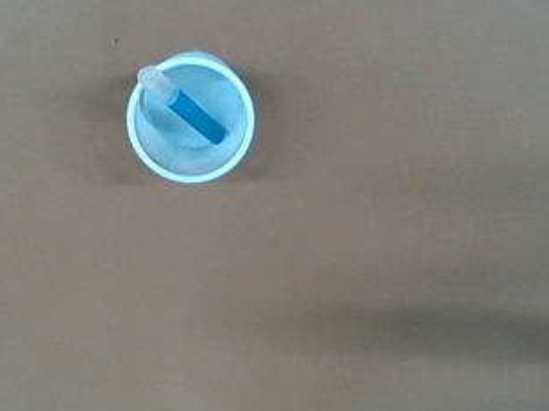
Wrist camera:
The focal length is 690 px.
How far does the point at (467, 186) lie from the point of view of this shot? -> 618 mm
Judging from the image, how far is the point at (481, 197) from the point at (34, 358)? -> 432 mm
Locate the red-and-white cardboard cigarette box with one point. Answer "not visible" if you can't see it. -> not visible
Along the viewing direction, how far away is the blue cup seen at (192, 120)? Answer "not visible" if you can't see it. -> 538 mm
